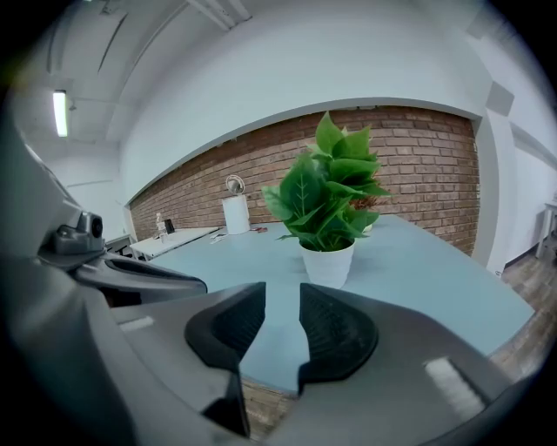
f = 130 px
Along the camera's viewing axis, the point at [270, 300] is 22.5 centimeters out.
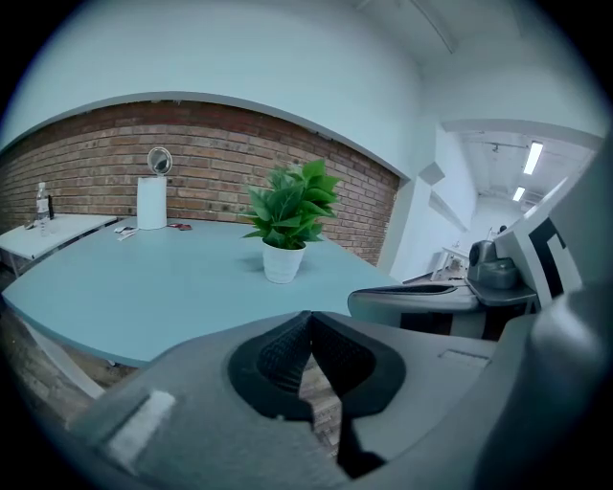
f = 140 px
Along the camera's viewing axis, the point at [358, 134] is 79.1 centimeters out.
